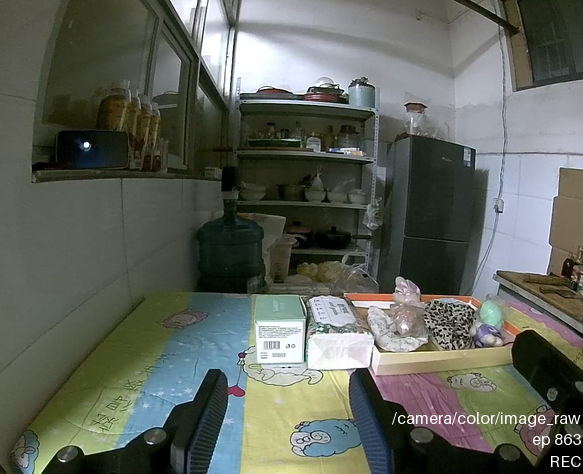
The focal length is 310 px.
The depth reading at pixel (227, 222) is 117.4 cm.
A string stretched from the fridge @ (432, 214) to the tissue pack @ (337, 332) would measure 196.4 cm.
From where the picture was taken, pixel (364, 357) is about 36.9 cm away.
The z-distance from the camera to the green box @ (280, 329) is 37.5 cm.
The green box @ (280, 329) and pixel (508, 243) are 213.3 cm apart.
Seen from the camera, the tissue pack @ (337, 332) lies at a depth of 36.3 cm.
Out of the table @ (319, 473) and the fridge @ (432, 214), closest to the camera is the table.
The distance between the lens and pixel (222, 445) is 23.4 cm.
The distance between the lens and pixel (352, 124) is 240.7 cm.
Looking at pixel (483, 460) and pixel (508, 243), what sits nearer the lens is pixel (483, 460).
